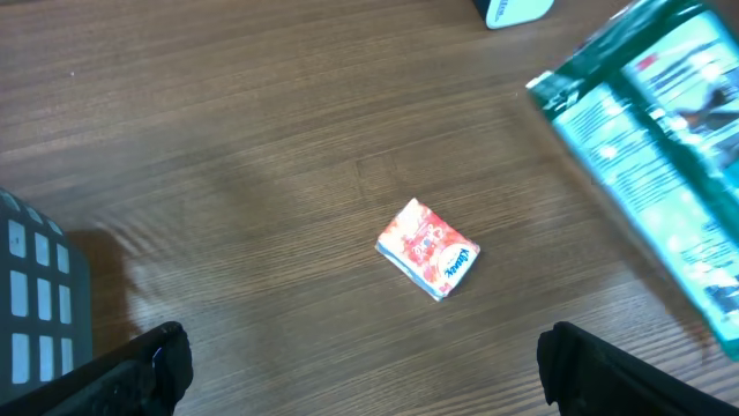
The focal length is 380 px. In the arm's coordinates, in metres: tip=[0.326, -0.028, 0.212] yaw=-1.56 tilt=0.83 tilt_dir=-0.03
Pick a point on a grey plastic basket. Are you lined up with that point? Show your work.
Grey plastic basket: at (44, 270)
Going straight down, the gripper lands at: (355, 350)
Error right in the picture: about -0.215 m
Error up in the picture: about 0.046 m
Picture right, in the arm's axes = (cos(yaw), sin(yaw)) = (cos(-1.56), sin(-1.56)) = (0.011, -1.000)
Picture up, in the arm's axes = (-sin(yaw), cos(yaw)) = (1.000, 0.011)
Move = error right * picture right + error up * picture up = -0.215 * (0.011, -1.000) + 0.046 * (1.000, 0.011) = (0.044, 0.216) m
Goal = tip + move = (0.326, -0.028) + (0.044, 0.216) = (0.370, 0.188) m
Distance to move = sqrt(0.044^2 + 0.216^2) = 0.220 m
Lined up (within 0.02 m)? 0.220 >= 0.02, so no
